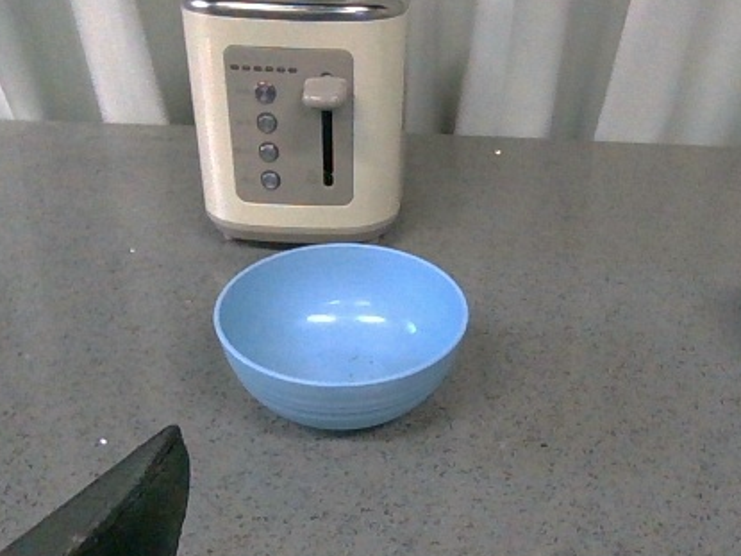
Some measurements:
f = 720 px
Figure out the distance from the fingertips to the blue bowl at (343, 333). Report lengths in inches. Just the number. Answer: 13.5
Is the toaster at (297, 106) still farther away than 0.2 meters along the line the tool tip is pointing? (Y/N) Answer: Y
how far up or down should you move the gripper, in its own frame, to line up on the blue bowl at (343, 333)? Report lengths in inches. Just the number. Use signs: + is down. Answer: +6.6
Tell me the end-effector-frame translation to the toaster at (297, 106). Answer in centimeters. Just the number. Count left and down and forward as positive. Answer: +8.4, +5.3, +39.5
